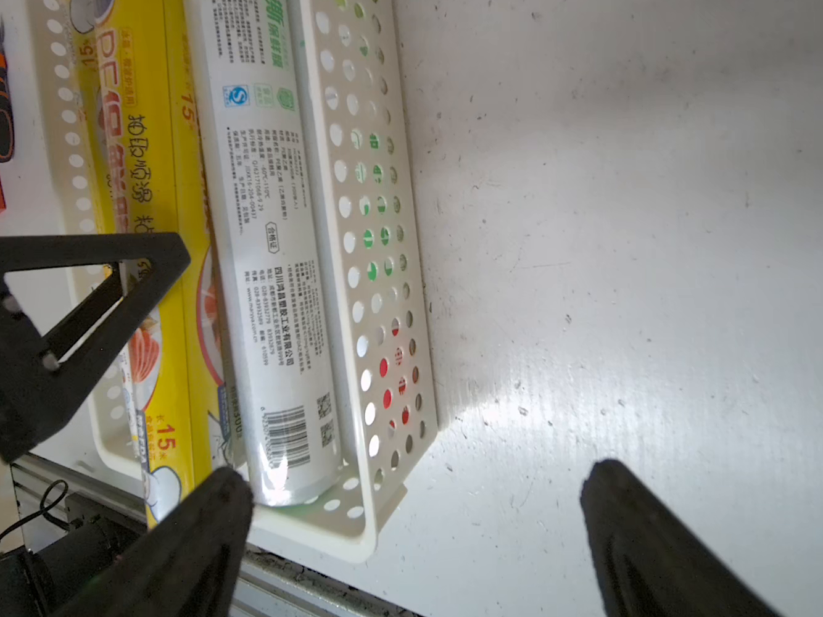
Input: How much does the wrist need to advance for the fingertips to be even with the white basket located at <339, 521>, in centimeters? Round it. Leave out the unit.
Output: 6
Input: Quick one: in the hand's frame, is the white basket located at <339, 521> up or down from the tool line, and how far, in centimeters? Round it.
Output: 10 down
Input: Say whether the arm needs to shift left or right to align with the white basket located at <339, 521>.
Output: left
